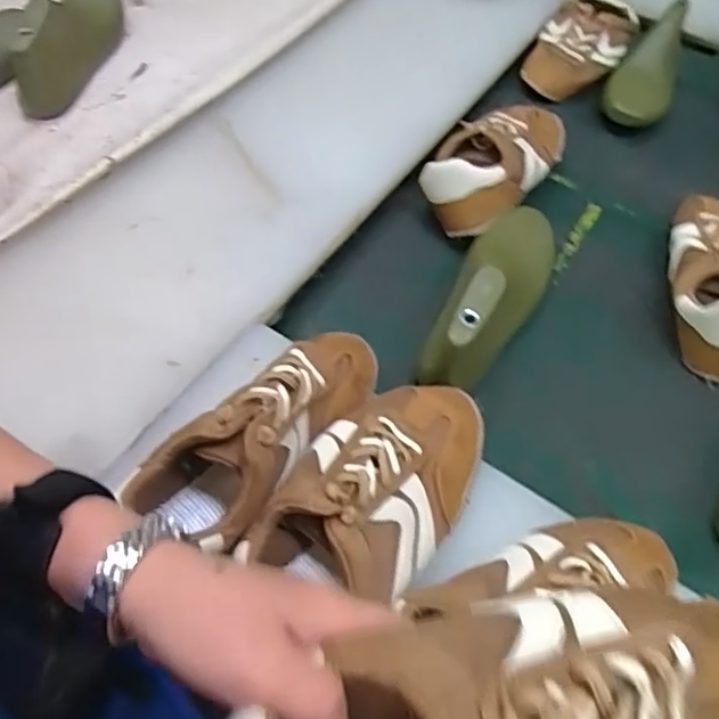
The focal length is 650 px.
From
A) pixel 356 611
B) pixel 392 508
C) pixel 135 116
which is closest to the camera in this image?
pixel 356 611

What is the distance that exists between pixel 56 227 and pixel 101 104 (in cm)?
20.0

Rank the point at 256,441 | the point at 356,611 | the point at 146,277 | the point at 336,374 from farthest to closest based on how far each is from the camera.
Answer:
the point at 146,277
the point at 336,374
the point at 256,441
the point at 356,611

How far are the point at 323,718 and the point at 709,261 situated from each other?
61.8 centimetres

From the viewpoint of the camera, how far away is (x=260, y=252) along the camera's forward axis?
63.1cm

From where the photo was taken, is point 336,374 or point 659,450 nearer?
point 336,374

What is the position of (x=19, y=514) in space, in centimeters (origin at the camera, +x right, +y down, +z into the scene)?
(-14.2, 6.3, 26.3)

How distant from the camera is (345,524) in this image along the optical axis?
1.413 ft

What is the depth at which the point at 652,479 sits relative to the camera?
0.61 meters

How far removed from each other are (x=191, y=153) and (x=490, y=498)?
456 millimetres

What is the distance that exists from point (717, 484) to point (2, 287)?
2.140ft

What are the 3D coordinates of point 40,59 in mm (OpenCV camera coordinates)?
(-379, -355, 714)

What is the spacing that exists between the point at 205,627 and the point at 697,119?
954mm

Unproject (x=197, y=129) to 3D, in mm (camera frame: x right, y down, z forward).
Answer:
(-183, -257, 691)

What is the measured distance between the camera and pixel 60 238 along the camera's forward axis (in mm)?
587

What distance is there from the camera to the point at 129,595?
0.815ft

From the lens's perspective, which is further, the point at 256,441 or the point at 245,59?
the point at 245,59

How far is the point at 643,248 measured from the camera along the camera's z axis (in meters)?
0.74

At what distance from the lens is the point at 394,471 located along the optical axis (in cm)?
47.4

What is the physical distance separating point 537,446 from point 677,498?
12.4cm

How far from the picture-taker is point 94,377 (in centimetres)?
52.5

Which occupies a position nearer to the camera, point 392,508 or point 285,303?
point 392,508

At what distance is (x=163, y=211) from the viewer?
635 millimetres
